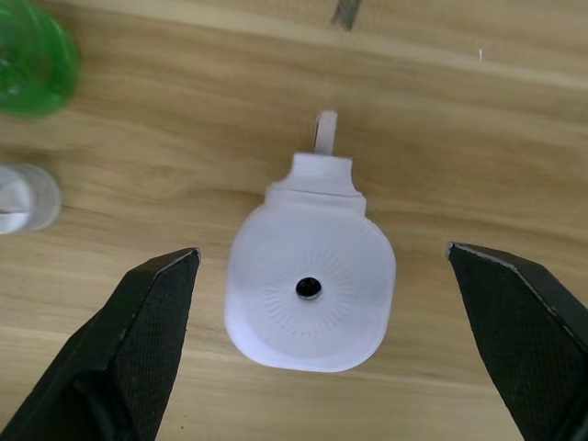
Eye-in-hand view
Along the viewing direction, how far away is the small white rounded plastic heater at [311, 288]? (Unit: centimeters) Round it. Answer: 11 cm.
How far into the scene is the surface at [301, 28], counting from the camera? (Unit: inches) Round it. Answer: 6 in.
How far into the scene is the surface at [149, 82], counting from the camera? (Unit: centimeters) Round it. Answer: 15 cm.
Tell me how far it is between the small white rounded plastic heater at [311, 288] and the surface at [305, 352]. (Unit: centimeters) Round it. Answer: 2 cm.
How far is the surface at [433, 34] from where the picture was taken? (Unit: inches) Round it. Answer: 6 in.
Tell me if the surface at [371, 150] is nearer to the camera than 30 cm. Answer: Yes.
